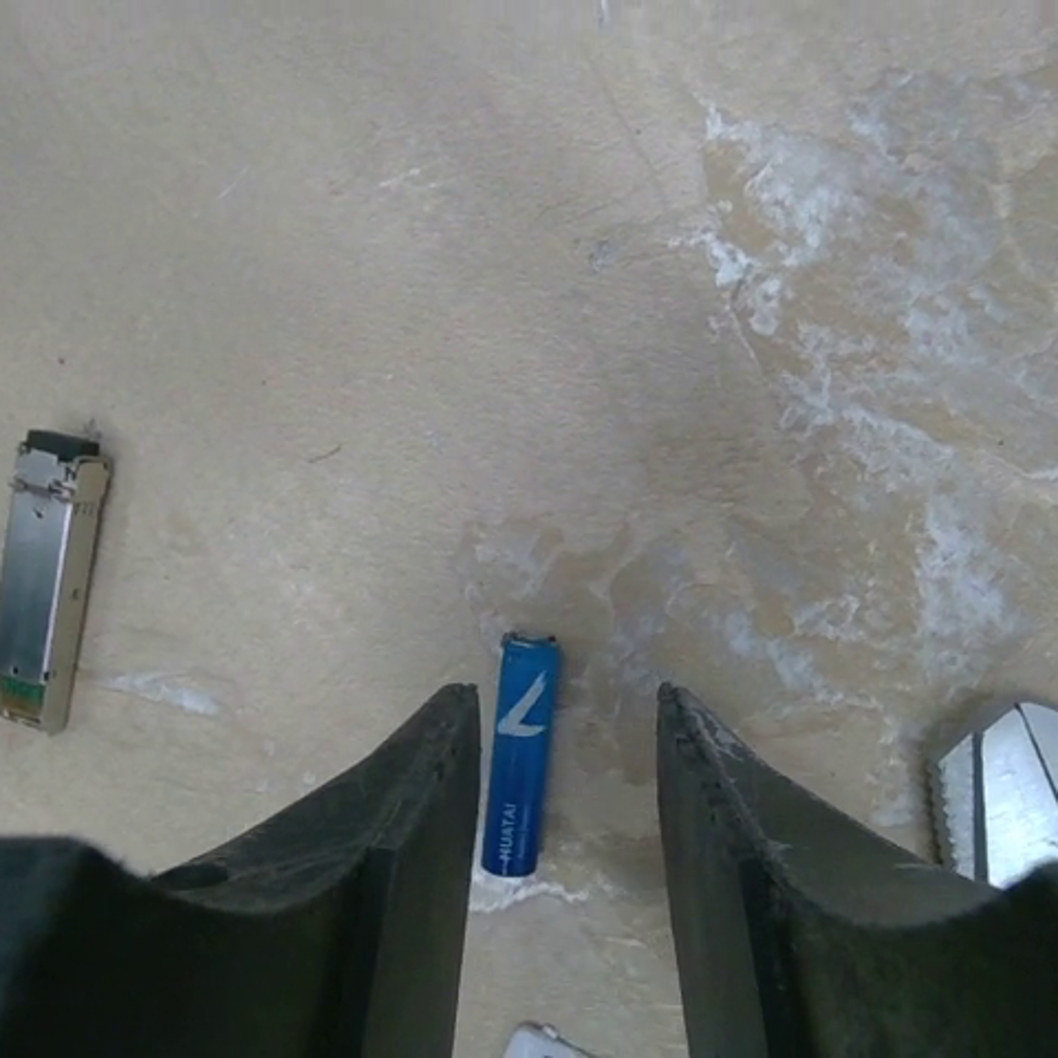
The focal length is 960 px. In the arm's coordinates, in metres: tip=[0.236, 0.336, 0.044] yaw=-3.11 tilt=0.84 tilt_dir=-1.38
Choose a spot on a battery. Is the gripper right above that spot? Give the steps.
Battery: pixel (532, 655)
Spot straight below the gripper: (595, 687)
Offset right in the image ≈ -0.010 m
Offset up in the image ≈ 0.006 m
Image right, in the arm's axes = (cos(yaw), sin(yaw)) = (cos(-3.11), sin(-3.11)) = (-1.000, -0.032)
Image up, in the arm's axes = (-sin(yaw), cos(yaw)) = (0.032, -1.000)
Move = offset right · image right + offset up · image up = -0.010 · (-1.000, -0.032) + 0.006 · (0.032, -1.000) = (0.010, -0.006) m
New position = tip + move = (0.236, 0.336) + (0.010, -0.006) = (0.246, 0.330) m
Length of the move = √(0.010² + (-0.006)²) = 0.012 m
Lined up (within 0.02 m)? 0.012 < 0.02, so yes
